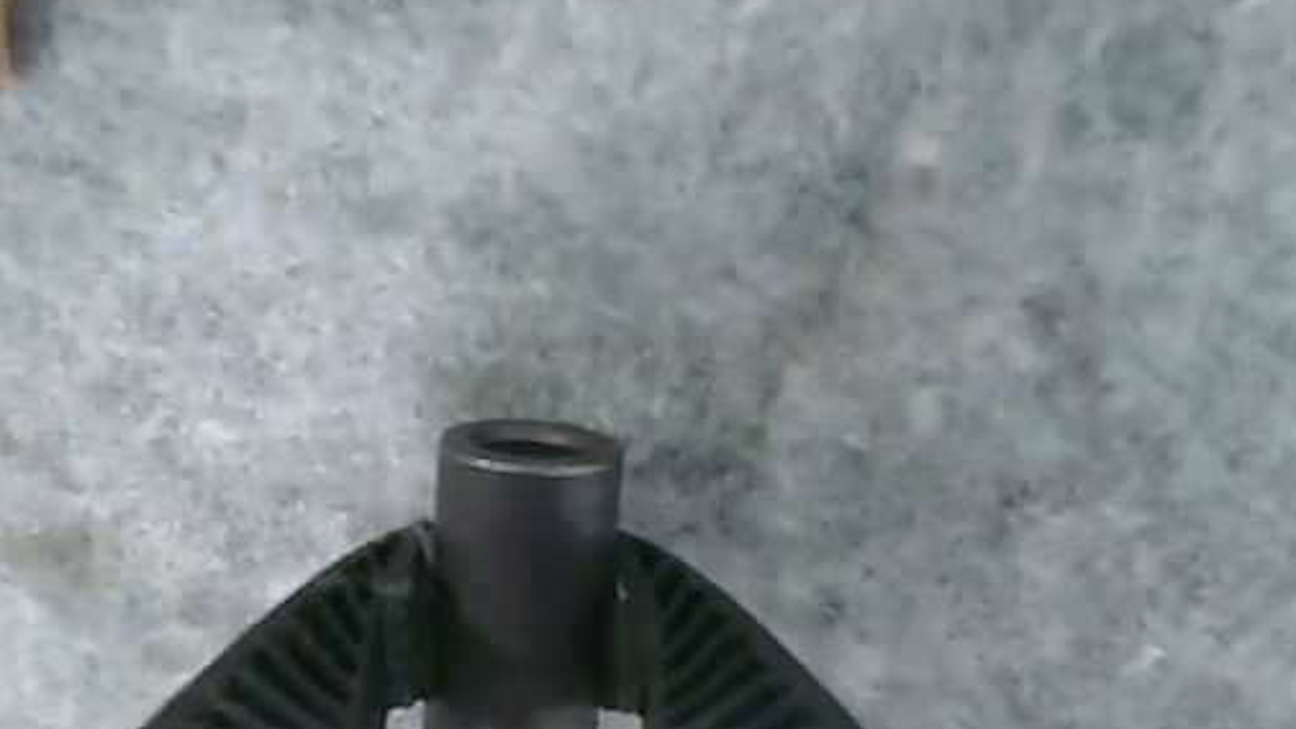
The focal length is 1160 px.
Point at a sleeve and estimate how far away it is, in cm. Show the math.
Pixel: (524, 535)
Endpoints: (451, 607), (615, 615)
Size in pixels = sqrt((615 - 451)**2 + (615 - 607)**2) = 164 px
Actual size ~ 1.7 cm
Depth = focal length * actual size / size in pixels = 1160 * 1.7 / 164 = 12.0 cm
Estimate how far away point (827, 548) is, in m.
0.132
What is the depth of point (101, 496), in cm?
13.4
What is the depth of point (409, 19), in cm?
12.3
